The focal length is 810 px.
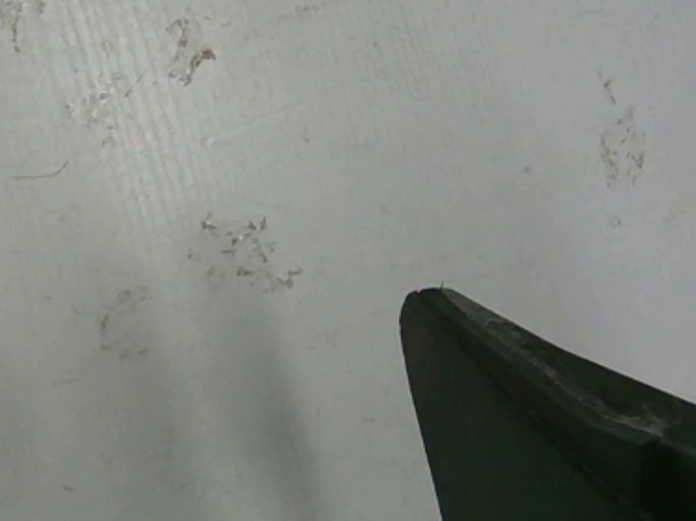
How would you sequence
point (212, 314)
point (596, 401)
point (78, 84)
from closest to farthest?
1. point (596, 401)
2. point (78, 84)
3. point (212, 314)

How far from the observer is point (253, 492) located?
280 mm

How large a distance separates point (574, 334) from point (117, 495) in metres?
0.172

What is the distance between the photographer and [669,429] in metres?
0.090

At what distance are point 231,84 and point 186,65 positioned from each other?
0.016 m

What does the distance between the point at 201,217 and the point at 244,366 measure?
0.053m

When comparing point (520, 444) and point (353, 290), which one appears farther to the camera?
point (353, 290)

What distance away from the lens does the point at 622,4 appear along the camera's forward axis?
0.308m

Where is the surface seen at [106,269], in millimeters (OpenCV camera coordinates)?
(-79, 3, 257)

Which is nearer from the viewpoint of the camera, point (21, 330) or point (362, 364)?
point (21, 330)

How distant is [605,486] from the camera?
0.087m

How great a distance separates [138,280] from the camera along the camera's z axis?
0.261 m

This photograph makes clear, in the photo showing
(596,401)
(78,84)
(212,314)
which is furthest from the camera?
(212,314)

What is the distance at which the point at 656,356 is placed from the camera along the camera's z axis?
0.324 m

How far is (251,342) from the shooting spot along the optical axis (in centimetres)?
27.5

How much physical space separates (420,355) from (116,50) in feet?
0.528

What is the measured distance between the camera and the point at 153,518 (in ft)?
0.884

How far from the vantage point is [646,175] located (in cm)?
31.7

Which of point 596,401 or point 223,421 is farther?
point 223,421

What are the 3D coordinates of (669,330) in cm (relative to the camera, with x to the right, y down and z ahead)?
(11.6, 2.5, 32.5)

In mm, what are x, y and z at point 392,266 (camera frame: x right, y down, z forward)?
(14, 2, 289)

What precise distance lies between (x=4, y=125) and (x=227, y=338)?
10.2cm

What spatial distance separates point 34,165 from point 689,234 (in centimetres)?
23.9
